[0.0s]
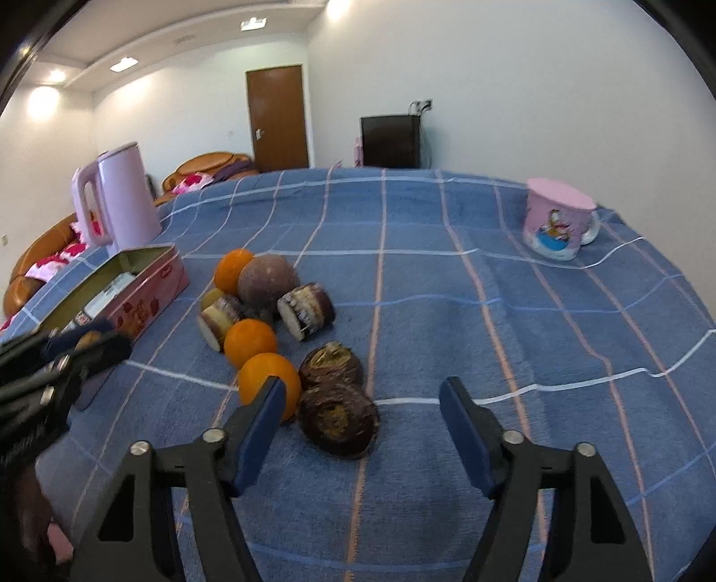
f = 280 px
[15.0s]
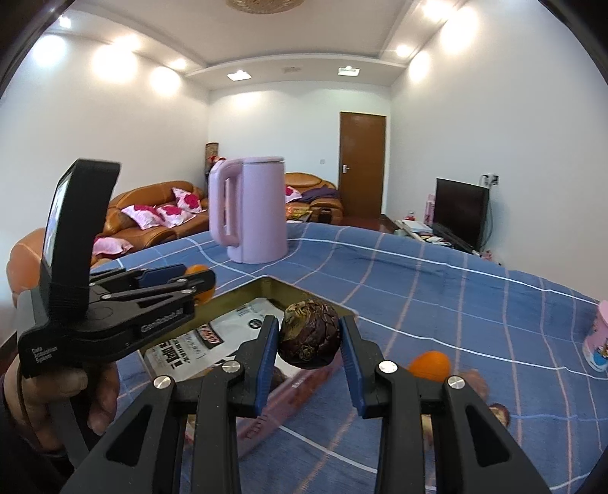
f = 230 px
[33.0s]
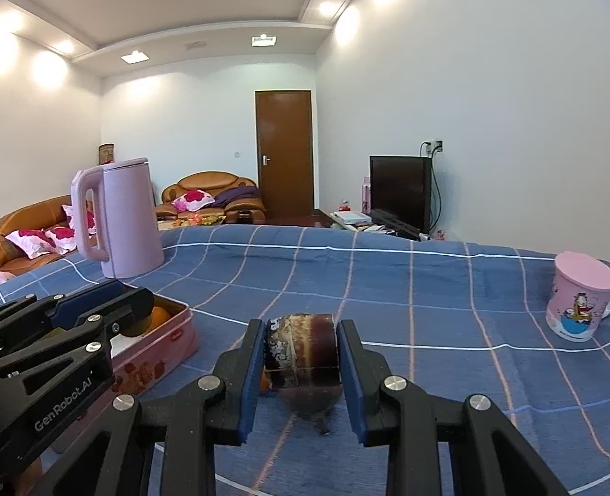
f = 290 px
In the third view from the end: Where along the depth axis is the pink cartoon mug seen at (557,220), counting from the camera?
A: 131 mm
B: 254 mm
B: 254 mm
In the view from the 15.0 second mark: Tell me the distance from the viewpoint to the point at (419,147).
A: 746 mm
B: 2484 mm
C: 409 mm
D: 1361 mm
B: 2484 mm
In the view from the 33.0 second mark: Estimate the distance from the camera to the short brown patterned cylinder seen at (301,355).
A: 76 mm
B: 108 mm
B: 108 mm
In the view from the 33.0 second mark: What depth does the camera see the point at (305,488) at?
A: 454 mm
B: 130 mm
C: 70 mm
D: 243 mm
B: 130 mm
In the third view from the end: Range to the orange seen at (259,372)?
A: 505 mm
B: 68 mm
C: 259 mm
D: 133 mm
D: 133 mm
